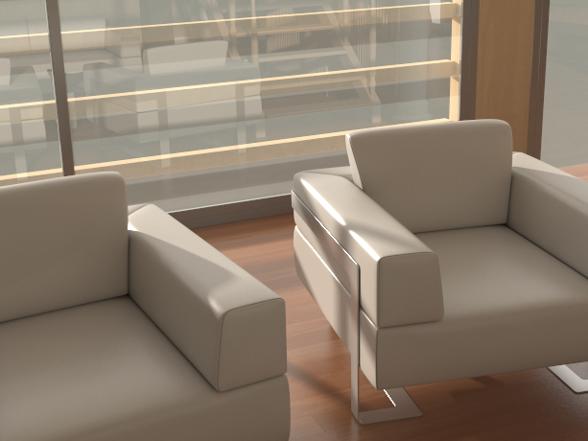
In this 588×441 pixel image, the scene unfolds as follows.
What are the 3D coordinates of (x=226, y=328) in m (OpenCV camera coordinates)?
(-0.15, 0.24, 1.94)

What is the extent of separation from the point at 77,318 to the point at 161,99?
1.83 m

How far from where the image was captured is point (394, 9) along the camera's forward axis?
431cm

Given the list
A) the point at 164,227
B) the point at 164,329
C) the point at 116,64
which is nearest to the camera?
the point at 164,329

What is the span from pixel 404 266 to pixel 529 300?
42 cm

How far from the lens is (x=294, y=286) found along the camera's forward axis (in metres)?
3.50

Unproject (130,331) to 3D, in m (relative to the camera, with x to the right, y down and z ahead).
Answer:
(-0.43, 0.29, 2.23)

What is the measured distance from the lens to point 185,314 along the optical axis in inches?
82.4

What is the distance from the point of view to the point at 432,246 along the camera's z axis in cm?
278

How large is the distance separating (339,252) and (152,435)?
0.86 m

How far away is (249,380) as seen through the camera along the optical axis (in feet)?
6.58

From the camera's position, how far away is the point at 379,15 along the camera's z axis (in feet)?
14.0

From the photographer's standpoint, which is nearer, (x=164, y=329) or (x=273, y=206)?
(x=164, y=329)

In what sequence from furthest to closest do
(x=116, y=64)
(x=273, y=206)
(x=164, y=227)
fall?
(x=273, y=206)
(x=116, y=64)
(x=164, y=227)

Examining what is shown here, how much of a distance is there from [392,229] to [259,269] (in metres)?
1.35

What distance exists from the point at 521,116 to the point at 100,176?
305 centimetres

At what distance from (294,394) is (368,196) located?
688mm

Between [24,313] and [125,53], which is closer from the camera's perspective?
[24,313]

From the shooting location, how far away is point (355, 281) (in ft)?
7.87

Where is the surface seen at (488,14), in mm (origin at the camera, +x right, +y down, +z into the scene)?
(1033, -1095, 4546)

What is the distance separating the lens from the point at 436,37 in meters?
4.46

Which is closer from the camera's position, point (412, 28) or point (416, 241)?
point (416, 241)

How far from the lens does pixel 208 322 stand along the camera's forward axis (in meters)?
1.98
